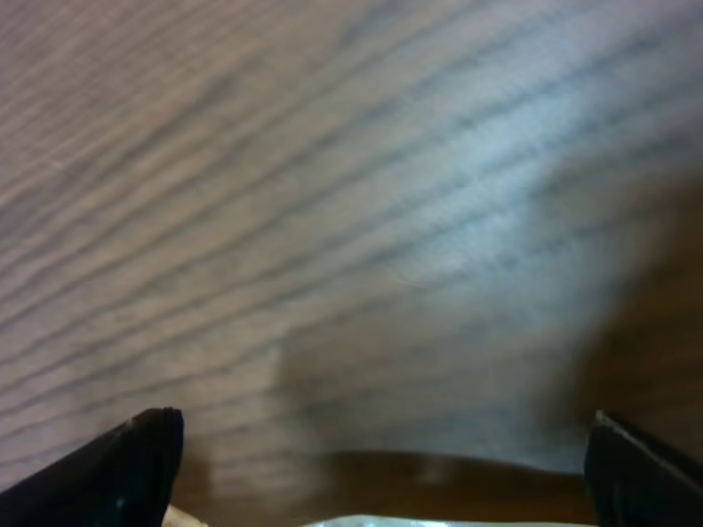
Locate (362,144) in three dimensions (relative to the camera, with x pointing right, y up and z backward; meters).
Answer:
(0.003, 0.028, -0.111)

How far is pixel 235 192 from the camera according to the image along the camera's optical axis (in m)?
0.128

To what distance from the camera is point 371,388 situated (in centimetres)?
11.8

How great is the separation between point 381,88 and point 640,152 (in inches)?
2.19

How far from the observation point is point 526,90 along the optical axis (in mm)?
94

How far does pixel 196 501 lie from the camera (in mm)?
149

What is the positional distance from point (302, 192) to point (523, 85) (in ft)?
0.186

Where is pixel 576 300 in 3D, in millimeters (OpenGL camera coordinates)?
(46, -8, -95)

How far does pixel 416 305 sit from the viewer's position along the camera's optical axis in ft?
0.361

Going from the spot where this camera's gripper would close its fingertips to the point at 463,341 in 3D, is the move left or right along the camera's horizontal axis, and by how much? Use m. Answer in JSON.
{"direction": "right", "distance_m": 0.020}

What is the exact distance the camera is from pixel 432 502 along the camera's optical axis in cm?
11.5

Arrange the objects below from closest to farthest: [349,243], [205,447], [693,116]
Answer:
[693,116] < [349,243] < [205,447]

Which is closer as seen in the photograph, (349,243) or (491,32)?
(491,32)

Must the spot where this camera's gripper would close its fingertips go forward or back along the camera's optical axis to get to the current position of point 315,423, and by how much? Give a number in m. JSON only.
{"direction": "forward", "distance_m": 0.032}

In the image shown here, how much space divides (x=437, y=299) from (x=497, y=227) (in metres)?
0.021

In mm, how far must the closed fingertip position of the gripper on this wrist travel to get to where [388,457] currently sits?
28

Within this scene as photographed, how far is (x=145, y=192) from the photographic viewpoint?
0.467 ft

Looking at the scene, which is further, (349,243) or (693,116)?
(349,243)

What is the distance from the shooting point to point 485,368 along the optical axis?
0.105 meters

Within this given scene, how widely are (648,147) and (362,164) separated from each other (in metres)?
0.059

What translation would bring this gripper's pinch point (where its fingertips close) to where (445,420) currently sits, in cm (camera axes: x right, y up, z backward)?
(1.7, -0.3, -1.6)

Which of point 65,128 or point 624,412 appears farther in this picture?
point 65,128

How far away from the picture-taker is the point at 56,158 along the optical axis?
0.157 metres

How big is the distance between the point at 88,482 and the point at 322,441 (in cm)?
6.5

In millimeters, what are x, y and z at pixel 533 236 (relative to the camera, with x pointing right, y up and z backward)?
(38, 6, -97)

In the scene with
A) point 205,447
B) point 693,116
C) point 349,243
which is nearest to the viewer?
point 693,116

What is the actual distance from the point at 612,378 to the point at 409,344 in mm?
44
